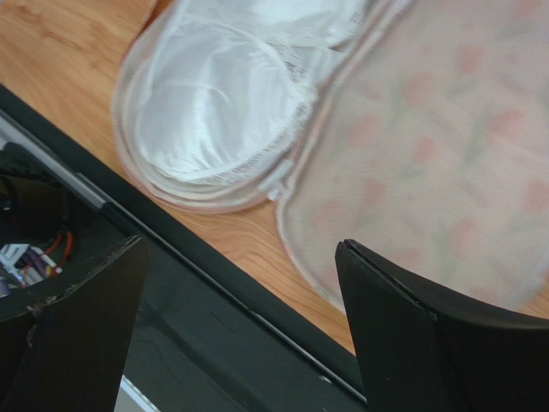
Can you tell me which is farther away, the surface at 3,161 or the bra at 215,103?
The surface at 3,161.
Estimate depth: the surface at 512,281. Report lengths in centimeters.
26.7 centimeters.
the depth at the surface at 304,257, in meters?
0.297 meters.
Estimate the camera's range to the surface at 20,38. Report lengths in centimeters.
40.2 centimeters.
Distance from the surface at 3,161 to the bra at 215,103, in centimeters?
26.2 centimeters.
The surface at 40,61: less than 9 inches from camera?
No.
